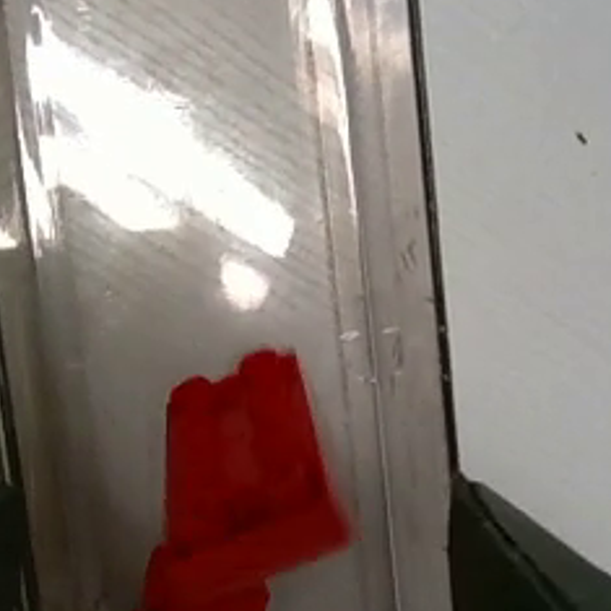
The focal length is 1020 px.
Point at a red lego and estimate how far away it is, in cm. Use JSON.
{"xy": [232, 539], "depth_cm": 20.9}
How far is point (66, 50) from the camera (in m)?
0.223
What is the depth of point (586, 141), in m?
0.237
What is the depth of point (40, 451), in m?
0.221
